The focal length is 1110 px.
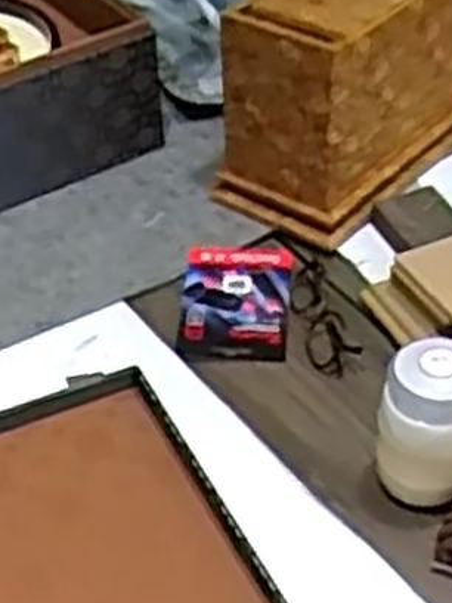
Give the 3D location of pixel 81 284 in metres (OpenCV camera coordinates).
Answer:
(-0.139, -0.016, 1.085)

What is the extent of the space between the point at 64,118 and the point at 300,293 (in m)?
0.313

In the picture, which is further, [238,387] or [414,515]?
[238,387]

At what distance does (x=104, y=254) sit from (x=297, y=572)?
1.429 feet

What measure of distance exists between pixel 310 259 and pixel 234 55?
0.693 ft

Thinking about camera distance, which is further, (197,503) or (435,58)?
(435,58)

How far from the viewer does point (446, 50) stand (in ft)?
4.017

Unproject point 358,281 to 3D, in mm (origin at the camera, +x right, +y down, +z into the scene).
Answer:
(130, -19, 1111)

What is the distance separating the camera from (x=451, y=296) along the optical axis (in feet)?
3.421

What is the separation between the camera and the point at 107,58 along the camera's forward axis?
3.893 feet

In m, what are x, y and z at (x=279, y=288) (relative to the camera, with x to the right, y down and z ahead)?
(0.053, -0.011, 1.104)

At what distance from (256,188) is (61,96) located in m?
0.222

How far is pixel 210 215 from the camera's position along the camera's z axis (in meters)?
1.191

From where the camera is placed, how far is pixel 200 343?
105.2 centimetres

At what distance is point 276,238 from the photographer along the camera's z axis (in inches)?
46.46

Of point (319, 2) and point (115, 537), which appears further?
point (319, 2)

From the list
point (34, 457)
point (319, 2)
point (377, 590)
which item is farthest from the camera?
point (319, 2)

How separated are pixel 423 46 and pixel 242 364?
388 mm

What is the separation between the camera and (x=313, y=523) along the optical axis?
87.4 centimetres

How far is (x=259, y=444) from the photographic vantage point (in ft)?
3.122

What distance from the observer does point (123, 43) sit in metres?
1.193

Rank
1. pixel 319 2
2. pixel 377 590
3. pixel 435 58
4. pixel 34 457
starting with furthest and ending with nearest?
pixel 435 58
pixel 319 2
pixel 34 457
pixel 377 590

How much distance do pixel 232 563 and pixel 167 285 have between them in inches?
14.20
